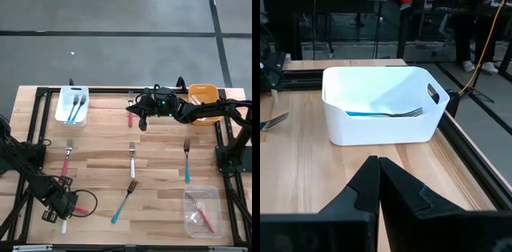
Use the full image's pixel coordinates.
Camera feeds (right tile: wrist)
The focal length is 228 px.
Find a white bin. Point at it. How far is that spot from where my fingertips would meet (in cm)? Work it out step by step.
Where the fingertips would meet: pixel (381, 164), depth ≈ 10.9 cm
White bin: pixel (380, 105), depth ≈ 46.7 cm
Forward = object depth - fingertip depth = 46.7 - 10.9 = 35.8 cm
Right of the fingertips ≈ 3.4 cm
Down from the fingertips ≈ -6.1 cm
Total distance = sqrt(forward^2 + right^2 + down^2) = sqrt(35.8^2 + 3.4^2 + (-6.1)^2) = 36.5 cm
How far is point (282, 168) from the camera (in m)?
0.33
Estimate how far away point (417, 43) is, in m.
3.47
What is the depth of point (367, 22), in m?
3.79
